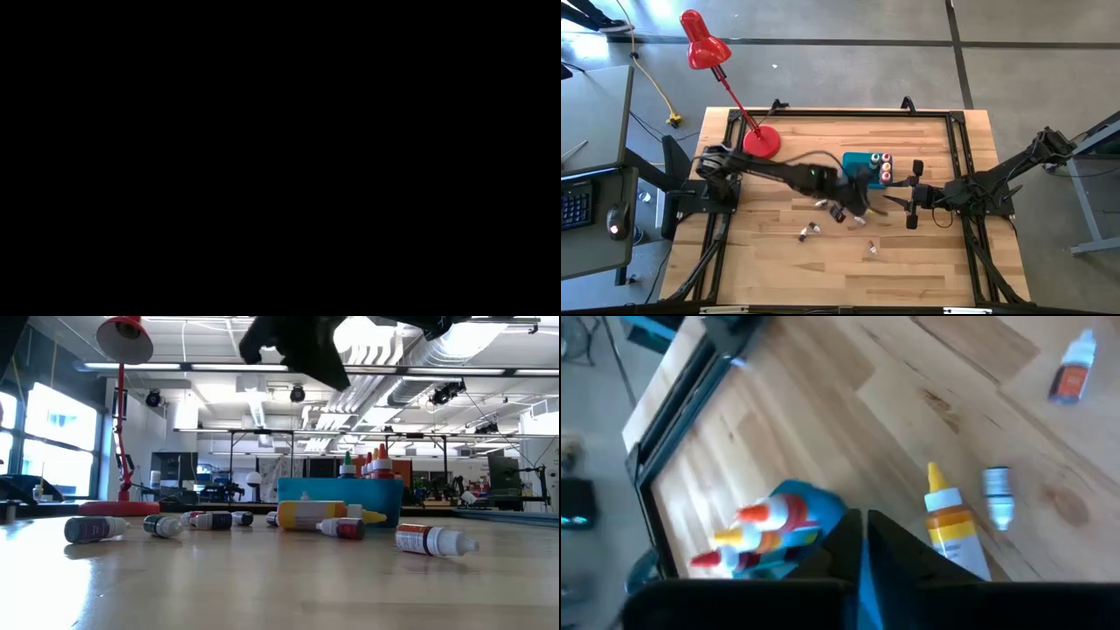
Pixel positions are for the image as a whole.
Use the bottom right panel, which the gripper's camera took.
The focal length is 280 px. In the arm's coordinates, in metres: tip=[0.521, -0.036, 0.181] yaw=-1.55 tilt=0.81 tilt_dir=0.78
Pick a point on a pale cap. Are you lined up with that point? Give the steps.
Pale cap: at (1081, 351)
Spot straight below the gripper: (958, 528)
Error right in the picture ~ 0.089 m
Error up in the picture ~ 0.119 m
Picture right, in the arm's axes = (cos(yaw), sin(yaw)) = (cos(-1.55), sin(-1.55)) = (0.021, -1.000)
Picture up, in the arm's axes = (-sin(yaw), cos(yaw)) = (1.000, 0.021)
Move = error right * picture right + error up * picture up = 0.089 * (0.021, -1.000) + 0.119 * (1.000, 0.021) = (0.121, -0.087) m
Goal = tip + move = (0.521, -0.036) + (0.121, -0.087) = (0.642, -0.123) m
Length of the move = sqrt(0.121**2 + (-0.087)**2) = 0.149 m
Lined up (within 0.02 m)? 0.149 >= 0.02, so no
